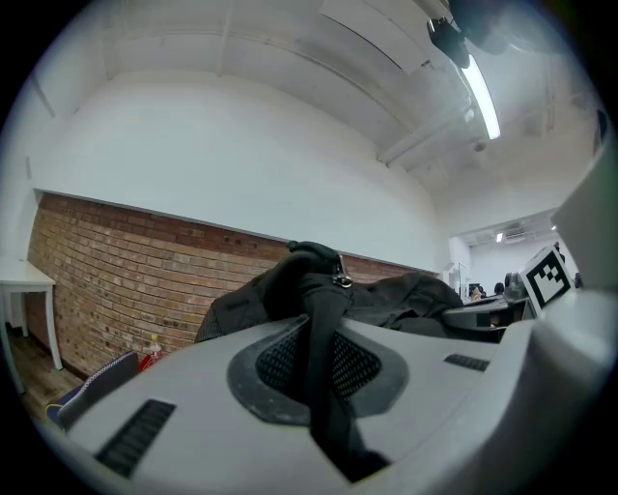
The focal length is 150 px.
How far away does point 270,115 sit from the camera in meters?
0.982

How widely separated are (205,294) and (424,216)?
2.957 meters

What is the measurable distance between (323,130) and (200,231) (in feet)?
4.720

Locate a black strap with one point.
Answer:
(323, 318)

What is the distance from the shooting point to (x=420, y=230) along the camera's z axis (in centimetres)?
184.9

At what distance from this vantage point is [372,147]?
5.256 ft

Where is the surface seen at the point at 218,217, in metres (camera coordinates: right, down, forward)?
(-0.514, -0.167, 0.737)

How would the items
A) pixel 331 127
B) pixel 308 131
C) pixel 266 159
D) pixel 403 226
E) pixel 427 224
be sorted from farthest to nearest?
pixel 427 224, pixel 403 226, pixel 331 127, pixel 308 131, pixel 266 159

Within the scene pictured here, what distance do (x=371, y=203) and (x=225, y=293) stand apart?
1452 millimetres

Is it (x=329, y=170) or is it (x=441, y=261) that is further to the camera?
(x=441, y=261)

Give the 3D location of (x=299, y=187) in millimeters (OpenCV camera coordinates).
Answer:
(-70, -430, 1006)

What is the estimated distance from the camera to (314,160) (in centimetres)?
110.9

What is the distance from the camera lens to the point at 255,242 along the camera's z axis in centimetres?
92.5

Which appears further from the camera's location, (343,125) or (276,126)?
(343,125)

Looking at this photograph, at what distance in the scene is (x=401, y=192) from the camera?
1.734 m

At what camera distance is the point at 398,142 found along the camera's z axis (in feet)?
4.219

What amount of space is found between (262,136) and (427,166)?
247.8 centimetres

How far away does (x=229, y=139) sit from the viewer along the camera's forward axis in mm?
802
